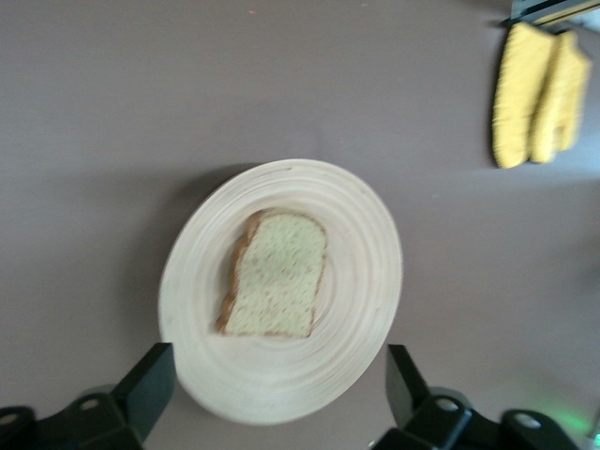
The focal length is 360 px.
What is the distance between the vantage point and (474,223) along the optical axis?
0.614m

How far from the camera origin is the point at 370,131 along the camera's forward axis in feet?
1.587

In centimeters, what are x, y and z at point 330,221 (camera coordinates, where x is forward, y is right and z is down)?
(44.3, 3.3, -0.9)

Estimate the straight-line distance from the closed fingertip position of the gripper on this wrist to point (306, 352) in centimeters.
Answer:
30.8

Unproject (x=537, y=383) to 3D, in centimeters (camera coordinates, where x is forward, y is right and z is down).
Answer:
(79.8, 52.0, 34.3)

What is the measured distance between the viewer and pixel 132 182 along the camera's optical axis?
0.350 meters

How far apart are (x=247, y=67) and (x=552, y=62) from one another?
55.9cm

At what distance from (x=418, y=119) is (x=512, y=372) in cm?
56.5

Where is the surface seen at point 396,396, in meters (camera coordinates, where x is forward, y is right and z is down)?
(0.134, 0.034, 0.062)

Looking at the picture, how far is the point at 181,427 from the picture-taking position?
1.348ft

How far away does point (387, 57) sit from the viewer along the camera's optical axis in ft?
1.576

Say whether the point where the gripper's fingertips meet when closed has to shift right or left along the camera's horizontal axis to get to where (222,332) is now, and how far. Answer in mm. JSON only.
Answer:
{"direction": "left", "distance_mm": 74}

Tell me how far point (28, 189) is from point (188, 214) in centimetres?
13.8

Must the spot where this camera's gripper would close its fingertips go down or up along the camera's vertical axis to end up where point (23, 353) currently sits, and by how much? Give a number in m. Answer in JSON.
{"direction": "down", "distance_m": 0.050}

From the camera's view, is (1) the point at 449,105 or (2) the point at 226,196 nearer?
(2) the point at 226,196

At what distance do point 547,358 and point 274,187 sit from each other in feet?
2.584

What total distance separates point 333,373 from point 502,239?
0.414 meters

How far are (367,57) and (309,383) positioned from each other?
0.421m

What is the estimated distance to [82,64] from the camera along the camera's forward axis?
317 mm

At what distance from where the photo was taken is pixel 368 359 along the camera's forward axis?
1.577ft

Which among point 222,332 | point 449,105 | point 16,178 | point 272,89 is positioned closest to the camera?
point 16,178

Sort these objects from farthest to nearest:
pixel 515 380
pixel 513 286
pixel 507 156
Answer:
pixel 515 380 → pixel 513 286 → pixel 507 156

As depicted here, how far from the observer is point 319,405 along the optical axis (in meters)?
0.452

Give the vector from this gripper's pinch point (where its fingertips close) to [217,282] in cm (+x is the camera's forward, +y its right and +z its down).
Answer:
(22.3, -8.1, -0.5)

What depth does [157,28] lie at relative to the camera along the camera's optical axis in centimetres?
34.2

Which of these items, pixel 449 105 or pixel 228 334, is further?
pixel 449 105

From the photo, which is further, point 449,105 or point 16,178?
point 449,105
